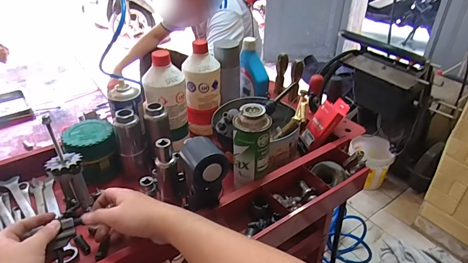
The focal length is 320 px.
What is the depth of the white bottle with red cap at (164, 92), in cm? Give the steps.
Opposite edges: (166, 50), (174, 151)
Physical size across the line of sight: about 22.2 cm
Apparent size = sqrt((174 - 166)^2 + (151 - 50)^2) = 101 px
Depth = focal length * physical size / apparent size = 320 * 22.2 / 101 = 70.3 cm
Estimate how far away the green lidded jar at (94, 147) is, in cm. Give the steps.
Opposite edges: (83, 121), (102, 183)
Physical size across the line of sight: about 13.4 cm
Apparent size = sqrt((102 - 83)^2 + (183 - 121)^2) = 65 px
Depth = focal length * physical size / apparent size = 320 * 13.4 / 65 = 66.0 cm
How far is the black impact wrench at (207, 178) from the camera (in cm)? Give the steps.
Opposite edges: (199, 135), (212, 208)
Physical size across the line of sight: about 11.6 cm
Apparent size = sqrt((212 - 199)^2 + (208 - 135)^2) = 74 px
Depth = focal length * physical size / apparent size = 320 * 11.6 / 74 = 50.2 cm
